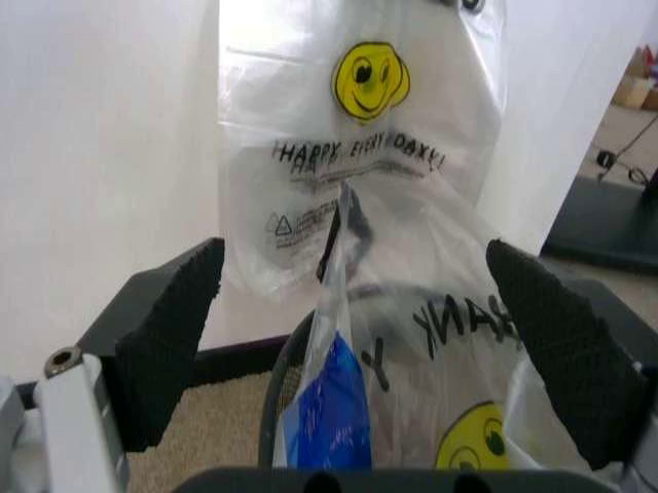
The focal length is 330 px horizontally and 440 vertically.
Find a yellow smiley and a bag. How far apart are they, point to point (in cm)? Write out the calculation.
Yellow smiley: pixel (371, 76), depth ≈ 33.9 cm
Bag: pixel (339, 89), depth ≈ 32.6 cm
Gap in the image plane ≈ 3.6 cm
Depth gap = 33.9 - 32.6 = 1.3 cm
Total distance = √(gap in the image plane² + depth gap²) = √(3.6² + 1.3²) = 3.8 cm
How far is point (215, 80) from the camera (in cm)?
31.0
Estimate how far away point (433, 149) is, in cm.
38.4
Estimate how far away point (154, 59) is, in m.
0.291
